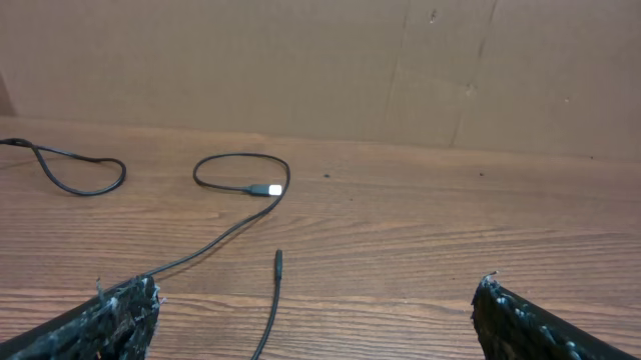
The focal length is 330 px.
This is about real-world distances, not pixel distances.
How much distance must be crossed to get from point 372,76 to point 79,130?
0.515 m

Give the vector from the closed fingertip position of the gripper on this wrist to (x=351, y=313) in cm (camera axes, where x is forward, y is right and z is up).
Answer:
(19.4, 2.7, -8.5)

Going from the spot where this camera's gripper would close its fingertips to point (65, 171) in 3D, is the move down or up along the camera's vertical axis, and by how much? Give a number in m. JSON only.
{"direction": "up", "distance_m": 0.046}

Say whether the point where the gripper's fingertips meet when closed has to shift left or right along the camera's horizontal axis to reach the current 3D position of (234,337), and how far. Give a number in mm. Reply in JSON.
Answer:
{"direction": "left", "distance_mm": 68}

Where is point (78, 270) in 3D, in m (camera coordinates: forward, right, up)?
(0.300, -0.226, -0.084)

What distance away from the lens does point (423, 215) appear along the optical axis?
43.0 cm

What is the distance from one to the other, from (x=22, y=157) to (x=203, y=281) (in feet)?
1.241

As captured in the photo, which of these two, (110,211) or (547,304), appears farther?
(110,211)

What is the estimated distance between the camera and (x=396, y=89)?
589 millimetres

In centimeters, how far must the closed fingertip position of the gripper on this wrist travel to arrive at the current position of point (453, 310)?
25.6

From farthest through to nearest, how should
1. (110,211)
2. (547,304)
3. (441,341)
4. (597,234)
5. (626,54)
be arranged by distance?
(626,54), (597,234), (110,211), (547,304), (441,341)

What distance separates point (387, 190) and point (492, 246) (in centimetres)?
15.5

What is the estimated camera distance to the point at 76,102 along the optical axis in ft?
1.887

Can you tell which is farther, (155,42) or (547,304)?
(155,42)

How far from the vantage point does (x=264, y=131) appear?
2.019 ft

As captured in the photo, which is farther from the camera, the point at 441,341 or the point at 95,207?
the point at 95,207

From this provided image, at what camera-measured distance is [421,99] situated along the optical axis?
59.9cm

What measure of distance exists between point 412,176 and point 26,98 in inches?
26.86

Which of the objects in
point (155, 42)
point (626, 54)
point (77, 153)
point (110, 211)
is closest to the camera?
point (110, 211)

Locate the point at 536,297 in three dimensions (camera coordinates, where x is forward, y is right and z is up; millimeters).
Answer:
(325, 216, -118)

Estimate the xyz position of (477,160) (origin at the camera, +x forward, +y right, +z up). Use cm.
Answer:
(60.2, 28.9, 3.7)

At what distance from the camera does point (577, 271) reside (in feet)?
1.191

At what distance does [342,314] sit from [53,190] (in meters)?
0.385

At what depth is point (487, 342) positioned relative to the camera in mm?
89

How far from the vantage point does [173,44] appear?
53.7 centimetres

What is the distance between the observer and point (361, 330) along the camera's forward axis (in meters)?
0.275

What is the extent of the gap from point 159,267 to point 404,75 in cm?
48.6
